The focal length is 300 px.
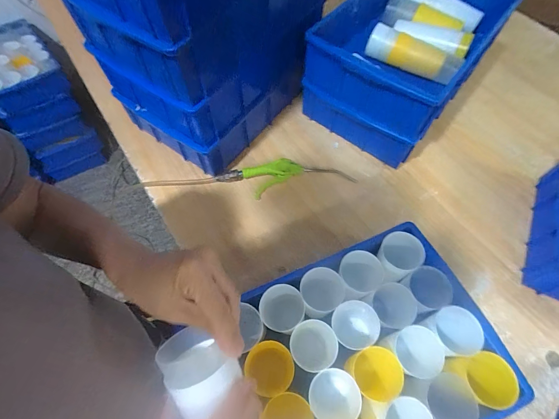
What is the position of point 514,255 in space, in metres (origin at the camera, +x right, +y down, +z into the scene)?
(0.471, 0.093, 0.599)

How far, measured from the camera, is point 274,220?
589 millimetres

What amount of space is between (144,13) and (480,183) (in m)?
0.738

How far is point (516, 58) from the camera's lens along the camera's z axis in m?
1.007

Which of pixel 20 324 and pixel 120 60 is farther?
pixel 120 60

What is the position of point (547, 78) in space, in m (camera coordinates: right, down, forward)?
(0.954, -0.467, 1.064)

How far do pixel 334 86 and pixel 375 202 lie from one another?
0.805 feet

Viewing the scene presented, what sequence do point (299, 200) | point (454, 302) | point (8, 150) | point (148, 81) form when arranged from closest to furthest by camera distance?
point (8, 150) → point (454, 302) → point (148, 81) → point (299, 200)

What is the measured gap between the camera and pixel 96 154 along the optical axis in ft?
5.092

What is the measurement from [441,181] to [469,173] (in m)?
0.104

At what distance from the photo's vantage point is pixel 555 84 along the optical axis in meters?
1.081

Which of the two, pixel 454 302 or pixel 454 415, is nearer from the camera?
pixel 454 415

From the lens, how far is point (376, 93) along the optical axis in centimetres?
54.9

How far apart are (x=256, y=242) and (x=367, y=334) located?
0.251 metres

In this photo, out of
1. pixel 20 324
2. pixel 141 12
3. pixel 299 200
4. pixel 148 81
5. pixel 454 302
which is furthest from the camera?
pixel 299 200

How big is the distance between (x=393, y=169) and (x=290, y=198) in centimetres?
24.5

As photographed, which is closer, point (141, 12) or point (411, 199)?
point (141, 12)

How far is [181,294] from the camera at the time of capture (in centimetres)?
24.6

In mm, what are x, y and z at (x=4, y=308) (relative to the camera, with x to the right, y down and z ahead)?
(-175, 63, 190)

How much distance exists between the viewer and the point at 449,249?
584 millimetres

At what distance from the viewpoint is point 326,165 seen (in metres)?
0.654

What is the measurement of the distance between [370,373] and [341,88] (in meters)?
0.505

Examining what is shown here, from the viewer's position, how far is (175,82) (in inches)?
17.39
